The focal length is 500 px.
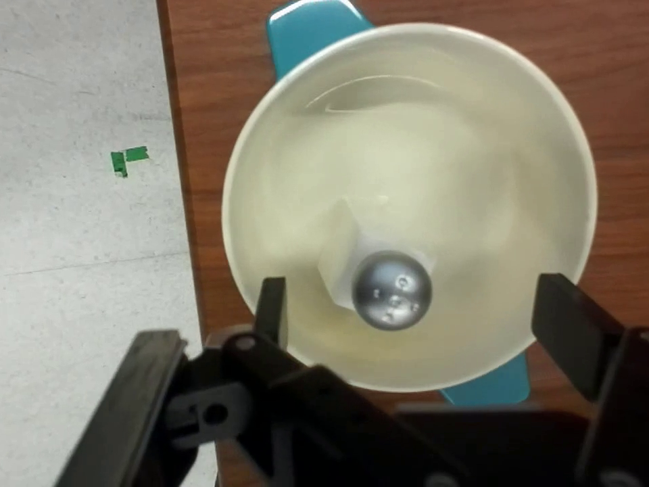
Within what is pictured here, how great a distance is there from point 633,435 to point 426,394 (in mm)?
184

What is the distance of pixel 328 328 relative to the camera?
7.68 inches

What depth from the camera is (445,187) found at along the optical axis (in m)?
0.226

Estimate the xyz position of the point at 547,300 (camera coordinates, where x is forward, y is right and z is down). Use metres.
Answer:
(0.158, 0.071, 0.018)

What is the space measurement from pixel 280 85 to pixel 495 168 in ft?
0.336

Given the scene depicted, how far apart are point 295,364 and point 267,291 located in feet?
0.138

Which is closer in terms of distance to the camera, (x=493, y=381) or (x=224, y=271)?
(x=493, y=381)

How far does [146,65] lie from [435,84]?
32.92 inches

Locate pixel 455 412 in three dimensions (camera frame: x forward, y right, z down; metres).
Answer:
(0.097, 0.026, 0.033)

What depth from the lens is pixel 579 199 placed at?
16.5 centimetres

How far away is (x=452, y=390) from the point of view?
7.19 inches

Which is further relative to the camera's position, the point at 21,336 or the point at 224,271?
the point at 21,336

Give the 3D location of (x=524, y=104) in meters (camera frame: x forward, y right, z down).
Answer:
(0.171, 0.069, -0.048)

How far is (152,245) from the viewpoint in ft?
3.208

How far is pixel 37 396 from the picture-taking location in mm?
1045

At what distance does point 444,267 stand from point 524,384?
6.5 cm

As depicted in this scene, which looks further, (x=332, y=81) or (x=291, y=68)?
(x=332, y=81)

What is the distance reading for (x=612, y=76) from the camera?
0.737 feet

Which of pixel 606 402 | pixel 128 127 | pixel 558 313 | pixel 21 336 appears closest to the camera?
pixel 606 402

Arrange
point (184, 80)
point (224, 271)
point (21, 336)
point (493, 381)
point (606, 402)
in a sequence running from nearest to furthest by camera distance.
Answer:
point (606, 402) → point (493, 381) → point (184, 80) → point (224, 271) → point (21, 336)

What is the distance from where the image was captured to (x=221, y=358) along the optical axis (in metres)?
0.113

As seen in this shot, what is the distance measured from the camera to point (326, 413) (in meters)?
0.086

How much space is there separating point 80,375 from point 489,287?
104.3 centimetres
